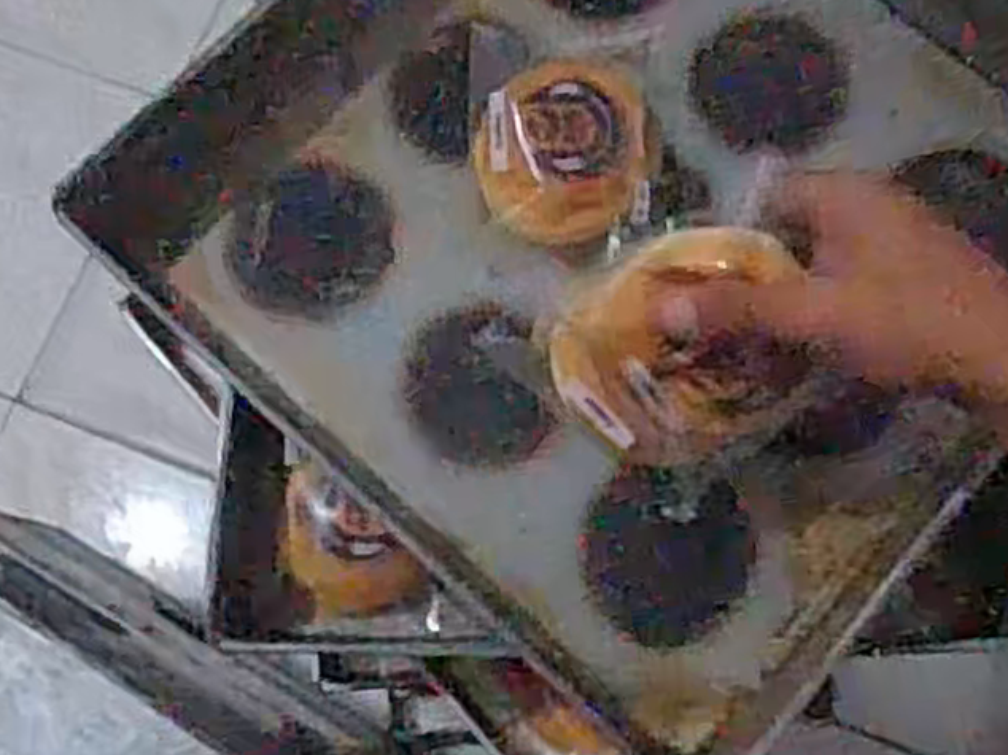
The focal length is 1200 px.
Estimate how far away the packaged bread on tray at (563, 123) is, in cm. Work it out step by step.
Edges: (566, 54), (566, 250)
True size ≈ 10.4 cm
Size in the image = 250 - 54 = 196 px
Depth = focal length · true size / size in the image = 1200 · 10.4 / 196 = 63.7 cm
